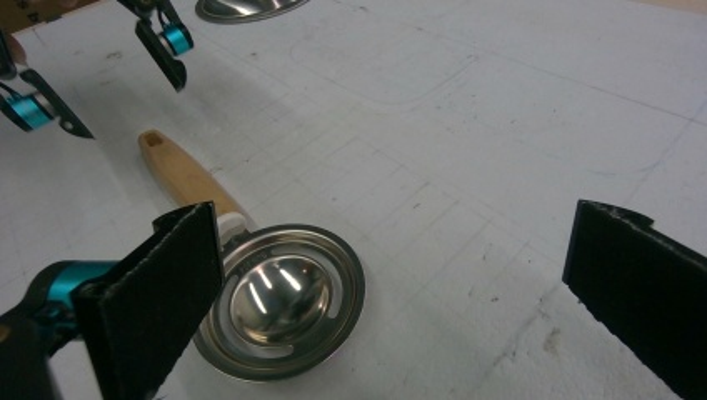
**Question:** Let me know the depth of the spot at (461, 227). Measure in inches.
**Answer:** 6.9 inches or so.

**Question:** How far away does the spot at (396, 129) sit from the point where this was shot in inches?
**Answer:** 9.0 inches, roughly.

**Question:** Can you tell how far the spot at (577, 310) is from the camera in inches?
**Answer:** 5.7 inches from the camera.

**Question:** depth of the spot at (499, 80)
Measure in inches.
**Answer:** Depth: 9.8 inches.

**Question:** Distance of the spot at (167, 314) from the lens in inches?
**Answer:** Looks like 2.7 inches.

